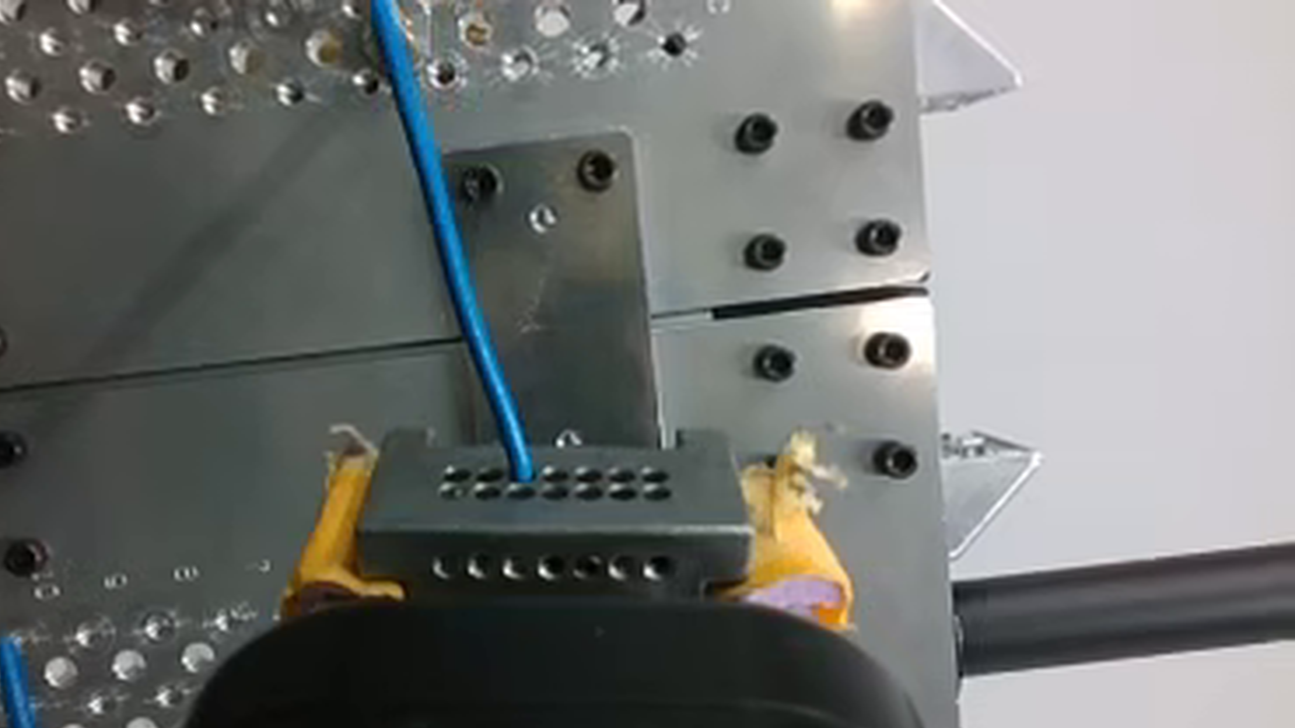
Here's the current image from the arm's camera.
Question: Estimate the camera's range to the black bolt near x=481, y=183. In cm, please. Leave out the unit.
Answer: 27.3

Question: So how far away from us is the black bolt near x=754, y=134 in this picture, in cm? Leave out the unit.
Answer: 27.7

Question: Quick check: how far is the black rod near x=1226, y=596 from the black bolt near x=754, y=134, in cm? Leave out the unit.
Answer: 20.5

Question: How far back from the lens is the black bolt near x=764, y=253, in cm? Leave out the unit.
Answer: 28.1

